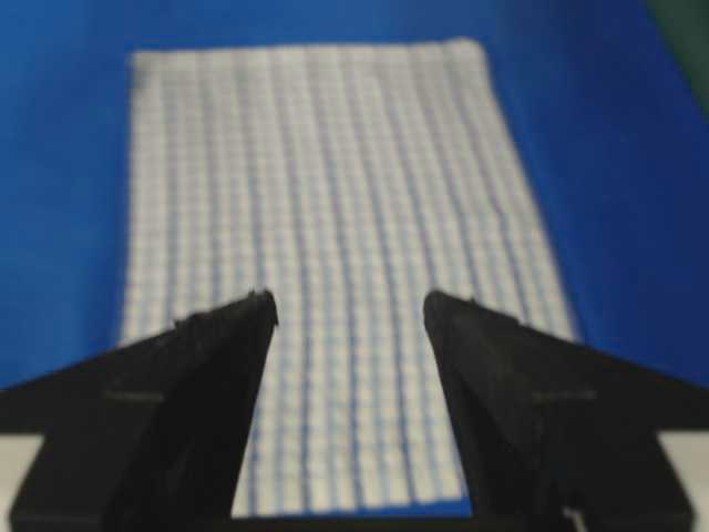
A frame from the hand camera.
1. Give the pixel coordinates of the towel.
x=332, y=221
